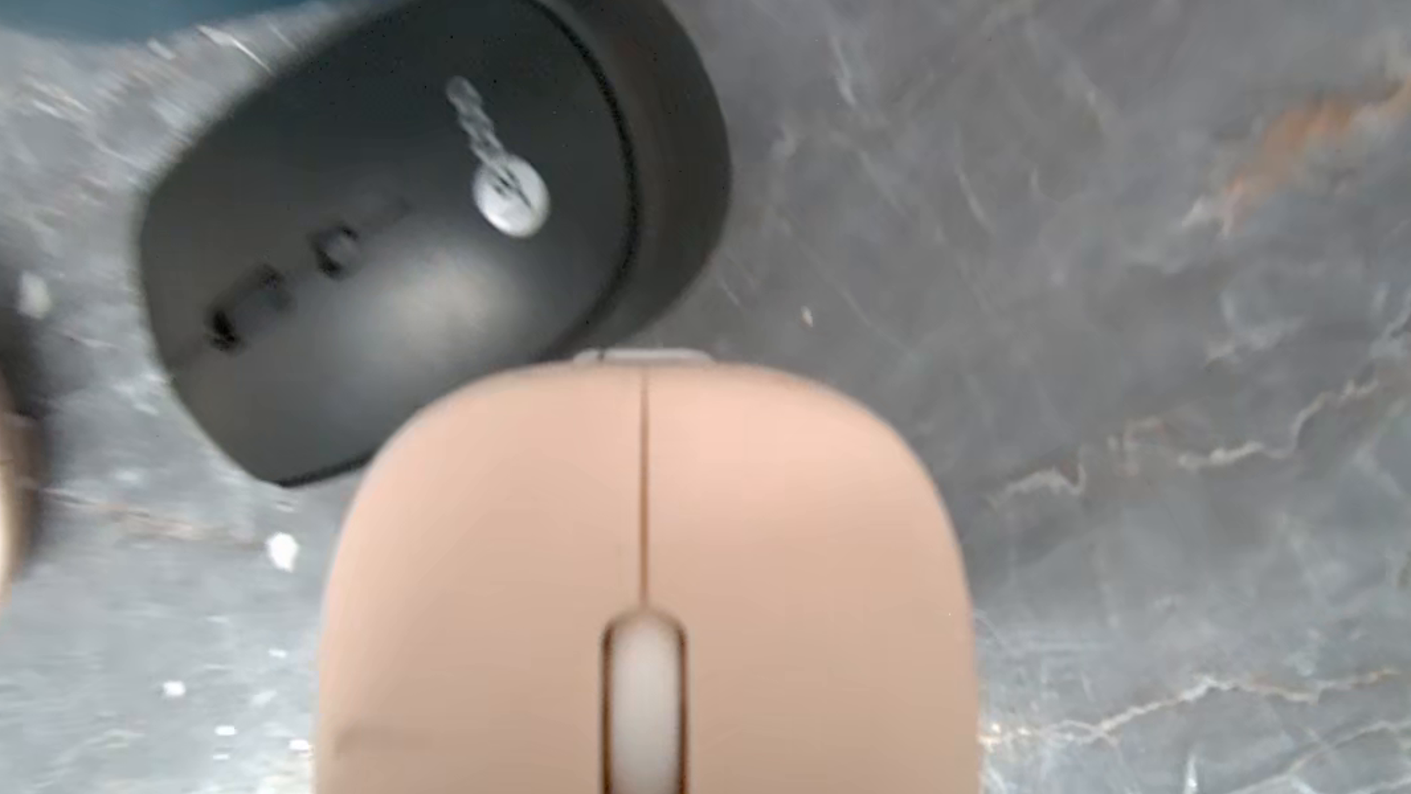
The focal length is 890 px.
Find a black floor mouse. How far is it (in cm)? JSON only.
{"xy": [449, 207], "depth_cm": 12.4}
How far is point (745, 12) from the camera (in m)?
0.150
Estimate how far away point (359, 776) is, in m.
0.070
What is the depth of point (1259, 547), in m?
0.150
